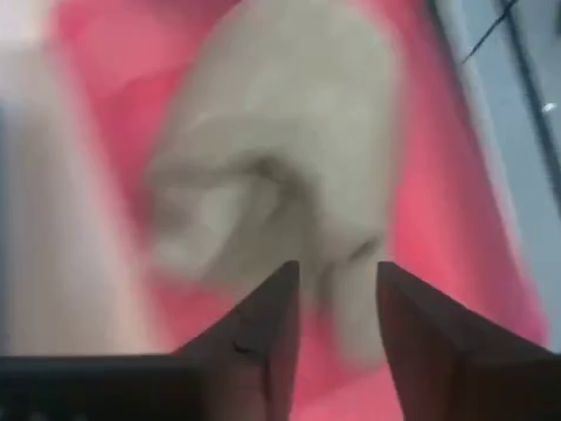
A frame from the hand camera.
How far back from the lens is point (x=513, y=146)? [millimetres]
Approx. 1282 mm

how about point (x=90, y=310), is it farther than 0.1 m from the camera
Yes

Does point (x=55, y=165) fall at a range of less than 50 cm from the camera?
Yes

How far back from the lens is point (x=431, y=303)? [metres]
Approx. 0.076 m

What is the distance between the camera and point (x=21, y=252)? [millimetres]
Approx. 199 mm

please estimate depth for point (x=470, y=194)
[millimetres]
Approx. 243 mm

